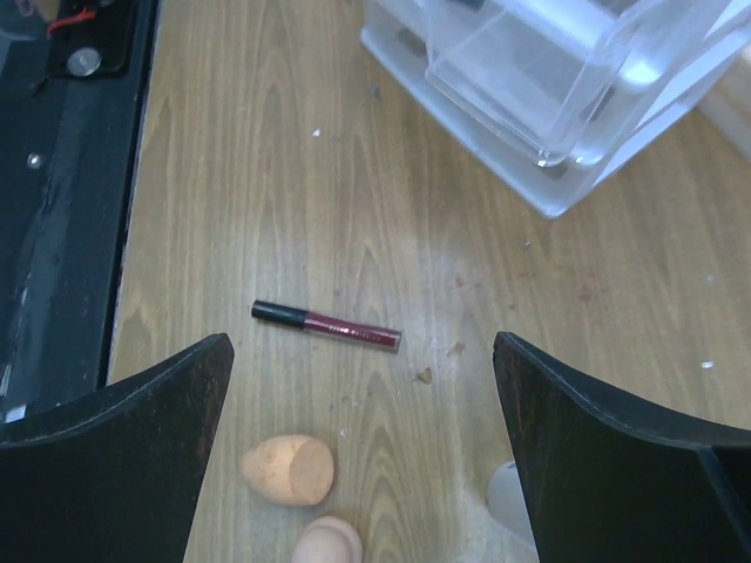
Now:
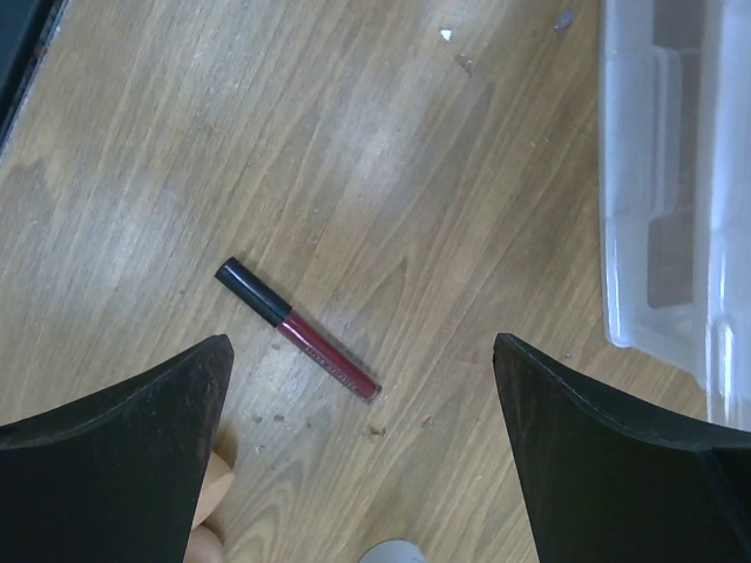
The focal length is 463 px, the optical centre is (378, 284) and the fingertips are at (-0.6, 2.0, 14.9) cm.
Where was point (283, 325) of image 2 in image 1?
[306, 323]
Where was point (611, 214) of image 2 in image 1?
[478, 147]
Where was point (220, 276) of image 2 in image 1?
[254, 314]
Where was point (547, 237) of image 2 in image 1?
[449, 186]
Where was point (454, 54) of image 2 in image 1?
[326, 138]
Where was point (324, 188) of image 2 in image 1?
[294, 238]
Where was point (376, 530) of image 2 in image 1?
[481, 462]
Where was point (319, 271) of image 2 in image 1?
[317, 284]
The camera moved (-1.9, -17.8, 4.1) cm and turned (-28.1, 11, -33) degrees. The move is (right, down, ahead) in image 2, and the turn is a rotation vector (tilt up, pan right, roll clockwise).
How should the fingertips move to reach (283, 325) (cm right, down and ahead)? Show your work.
In image 1: (306, 323)
Lens distortion: small
Corrected for the turn = (306, 323) rotated by (28.1, -11, 33) degrees = (262, 9)
Shift in y = 9 − 325 = -316 px
Pixels from centre = 9 − 284 = -275 px
Depth = (focal length × move down − pixels from centre × move ahead) ÷ shift = (463 × (-17.8) − (-275) × 4.1) ÷ (-316) = (-8241.4 − (-1127.5)) ÷ (-316) = -7113.9 ÷ (-316) = 22.5 cm
Right of the camera = (x − centre x) × depth ÷ focal length = (283 − 378) × 22.5 ÷ 463 = -4.6 cm
Down from the camera = (y − centre y) × depth ÷ focal length = (325 − 284) × 22.5 ÷ 463 = 2.0 cm
From the fingertips = (right, down, depth) − fingertips = (-4.6, 2.0, 22.5) − (-0.6, 2.0, 14.9) = (-4.0, 0.0, 7.6) cm
Is that point where the fingertips would close? no
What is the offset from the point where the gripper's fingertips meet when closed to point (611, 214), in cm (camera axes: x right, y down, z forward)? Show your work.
In image 1: (478, 147)
Lens distortion: small
Corrected for the turn = (478, 147) rotated by (28.1, -11, 33) degrees = (551, -59)
Shift in y = -59 − 214 = -273 px
Pixels from centre = -59 − 284 = -343 px
Depth = (focal length × move down − pixels from centre × move ahead) ÷ shift = (463 × (-17.8) − (-343) × 4.1) ÷ (-273) = (-8241.4 − (-1406.3)) ÷ (-273) = -6835.1 ÷ (-273) = 25.0 cm
Right of the camera = (x − centre x) × depth ÷ focal length = (611 − 378) × 25.0 ÷ 463 = 12.6 cm
Down from the camera = (y − centre y) × depth ÷ focal length = (214 − 284) × 25.0 ÷ 463 = -3.8 cm
From the fingertips = (right, down, depth) − fingertips = (12.6, -3.8, 25.0) − (-0.6, 2.0, 14.9) = (13.2, -5.8, 10.1) cm
Is that point where the fingertips would close? no
